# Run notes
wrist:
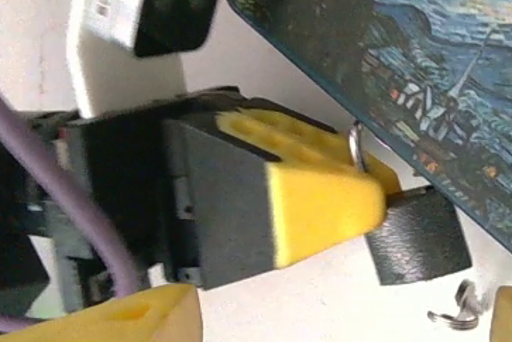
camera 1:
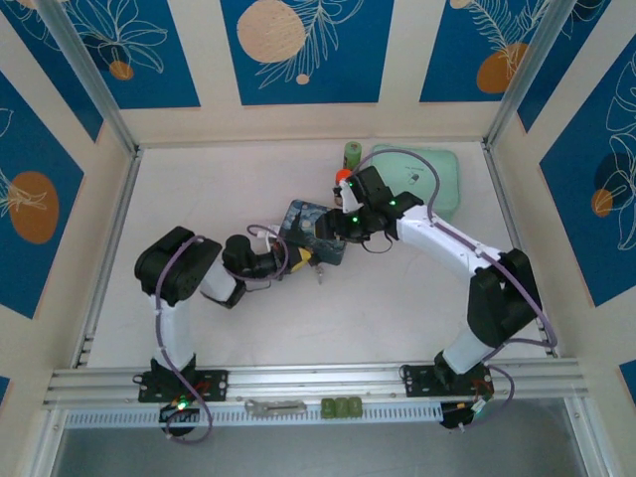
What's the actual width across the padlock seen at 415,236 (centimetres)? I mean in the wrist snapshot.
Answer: 3.1 centimetres.
